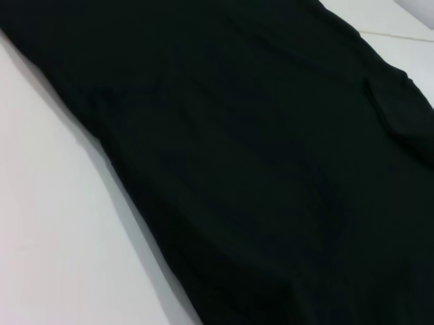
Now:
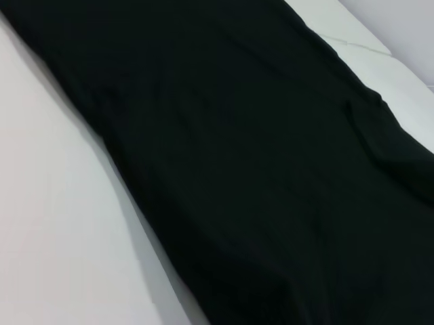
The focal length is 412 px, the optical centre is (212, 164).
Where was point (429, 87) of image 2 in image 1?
out of view
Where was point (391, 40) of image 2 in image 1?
out of view
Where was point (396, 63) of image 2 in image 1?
out of view
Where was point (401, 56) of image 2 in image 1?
out of view
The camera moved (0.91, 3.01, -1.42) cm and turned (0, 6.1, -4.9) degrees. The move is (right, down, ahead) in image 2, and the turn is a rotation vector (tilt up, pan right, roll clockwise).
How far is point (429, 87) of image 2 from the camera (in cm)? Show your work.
In image 1: out of view, so can't triangulate
Depth ≈ 93.6 cm
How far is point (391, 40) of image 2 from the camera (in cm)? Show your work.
In image 1: out of view, so can't triangulate
Depth ≈ 99.1 cm
